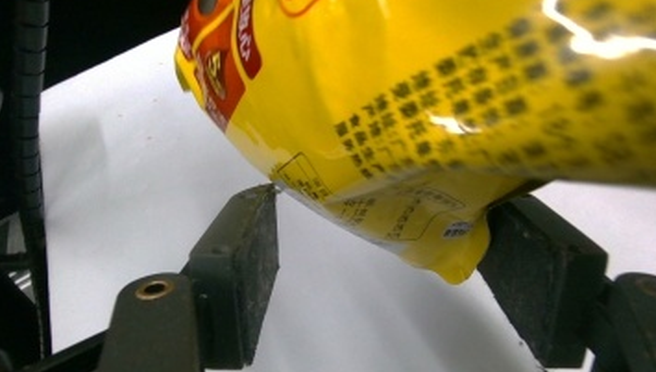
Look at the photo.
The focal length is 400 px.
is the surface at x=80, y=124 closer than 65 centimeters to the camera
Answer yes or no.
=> yes
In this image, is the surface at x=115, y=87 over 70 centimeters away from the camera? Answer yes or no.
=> no
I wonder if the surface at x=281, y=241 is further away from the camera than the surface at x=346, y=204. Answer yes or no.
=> yes
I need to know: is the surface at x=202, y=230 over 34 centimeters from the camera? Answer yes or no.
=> no
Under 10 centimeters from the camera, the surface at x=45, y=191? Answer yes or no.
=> no
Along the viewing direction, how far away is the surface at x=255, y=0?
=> 6.5 centimeters
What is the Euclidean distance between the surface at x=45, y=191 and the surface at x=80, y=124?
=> 6.0 centimeters
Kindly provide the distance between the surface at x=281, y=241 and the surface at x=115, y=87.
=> 21.4 centimeters
